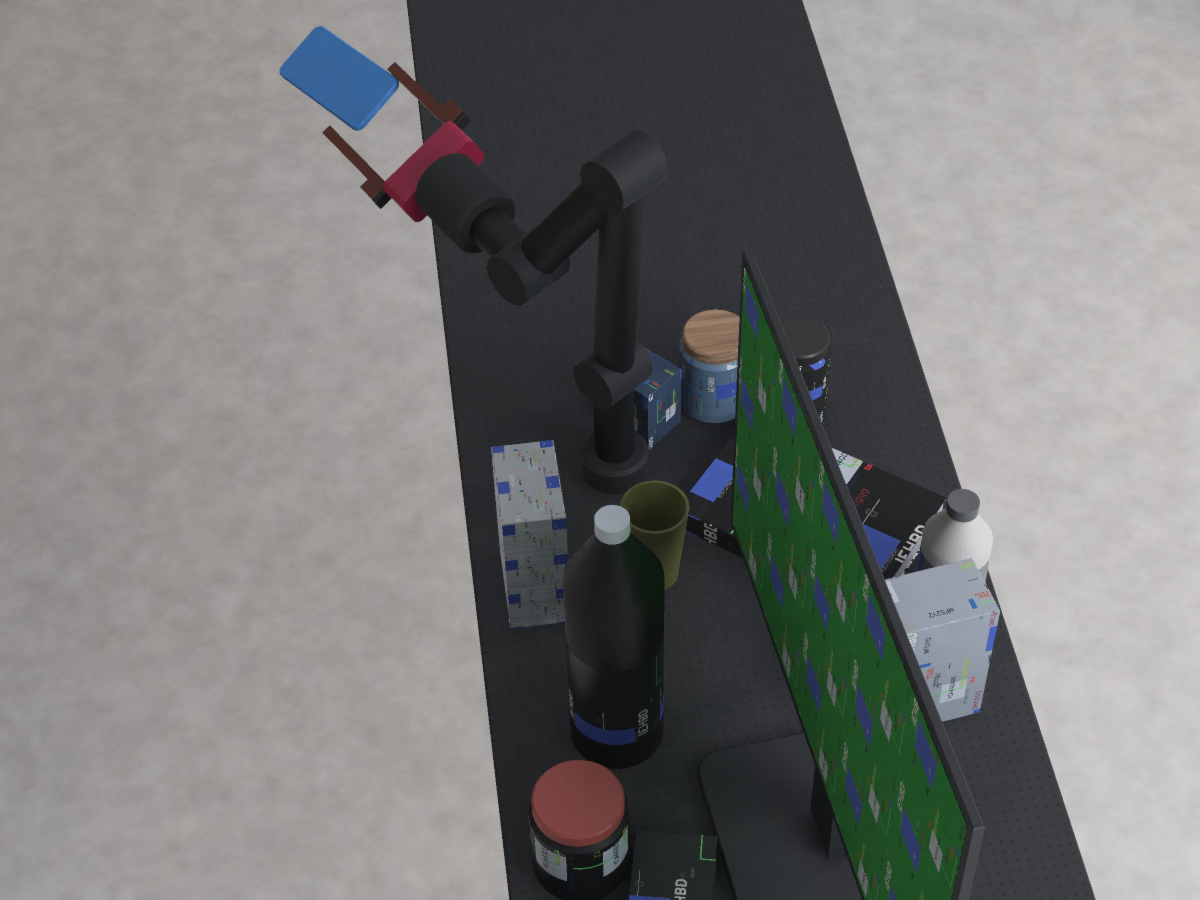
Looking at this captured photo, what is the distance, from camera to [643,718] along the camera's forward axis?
6.218 ft

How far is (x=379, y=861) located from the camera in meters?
2.919

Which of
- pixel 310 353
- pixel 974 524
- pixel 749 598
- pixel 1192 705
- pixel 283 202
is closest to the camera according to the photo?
pixel 974 524

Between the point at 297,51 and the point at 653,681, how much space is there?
792mm

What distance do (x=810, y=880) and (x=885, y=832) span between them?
0.280m

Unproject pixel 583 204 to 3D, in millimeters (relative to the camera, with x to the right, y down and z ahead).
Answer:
(-15, -222, 1881)

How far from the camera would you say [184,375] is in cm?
355.9

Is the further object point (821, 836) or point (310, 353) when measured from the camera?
point (310, 353)

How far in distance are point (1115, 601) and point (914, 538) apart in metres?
1.220

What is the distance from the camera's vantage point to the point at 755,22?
8.861 feet

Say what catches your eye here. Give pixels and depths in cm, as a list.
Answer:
- jar (709, 365): 216.6 cm

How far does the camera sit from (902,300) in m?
3.648

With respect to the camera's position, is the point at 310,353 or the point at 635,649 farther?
the point at 310,353

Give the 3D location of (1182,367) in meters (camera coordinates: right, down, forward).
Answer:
(0.986, -0.140, 3.527)

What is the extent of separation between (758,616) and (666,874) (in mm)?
321

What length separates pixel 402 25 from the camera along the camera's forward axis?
165.46 inches

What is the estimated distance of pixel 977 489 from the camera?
335.5cm

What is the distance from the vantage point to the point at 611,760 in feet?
6.343
